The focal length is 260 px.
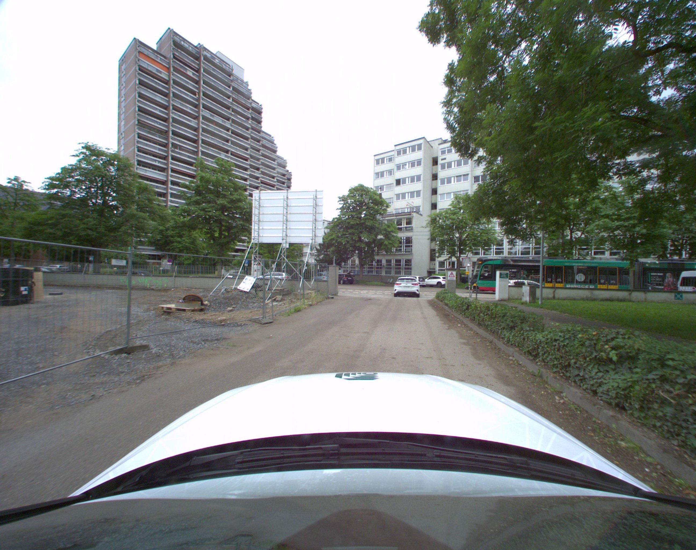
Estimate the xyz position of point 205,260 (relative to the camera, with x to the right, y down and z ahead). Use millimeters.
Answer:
(-31093, -2718, 55059)

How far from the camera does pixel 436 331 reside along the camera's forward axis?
6899 millimetres

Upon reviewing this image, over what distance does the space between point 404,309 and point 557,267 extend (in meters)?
19.8

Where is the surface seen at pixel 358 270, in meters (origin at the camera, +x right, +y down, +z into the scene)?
(1.02, -0.62, 47.40)

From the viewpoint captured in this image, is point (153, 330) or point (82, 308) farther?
point (82, 308)

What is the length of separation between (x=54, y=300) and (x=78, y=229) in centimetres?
1515

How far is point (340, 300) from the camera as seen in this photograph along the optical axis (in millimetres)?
14417

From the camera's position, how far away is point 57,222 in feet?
73.8

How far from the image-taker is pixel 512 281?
19.1 meters

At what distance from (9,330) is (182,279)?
43.5 feet

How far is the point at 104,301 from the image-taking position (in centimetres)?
1209

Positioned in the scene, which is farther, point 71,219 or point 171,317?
point 71,219

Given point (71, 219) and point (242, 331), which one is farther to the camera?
point (71, 219)

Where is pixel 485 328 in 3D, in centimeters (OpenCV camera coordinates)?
(332, 135, 653)

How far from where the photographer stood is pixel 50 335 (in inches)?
236

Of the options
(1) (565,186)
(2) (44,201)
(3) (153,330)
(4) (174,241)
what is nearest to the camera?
(1) (565,186)

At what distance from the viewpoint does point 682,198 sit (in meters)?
8.88

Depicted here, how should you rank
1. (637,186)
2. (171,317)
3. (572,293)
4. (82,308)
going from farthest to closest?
(572,293), (82,308), (637,186), (171,317)

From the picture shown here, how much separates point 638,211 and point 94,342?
52.7 ft

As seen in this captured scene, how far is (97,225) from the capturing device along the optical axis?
25.1 m

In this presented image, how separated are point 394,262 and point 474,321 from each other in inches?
1503

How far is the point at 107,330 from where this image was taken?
6499 mm

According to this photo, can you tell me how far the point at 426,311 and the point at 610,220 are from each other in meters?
18.7
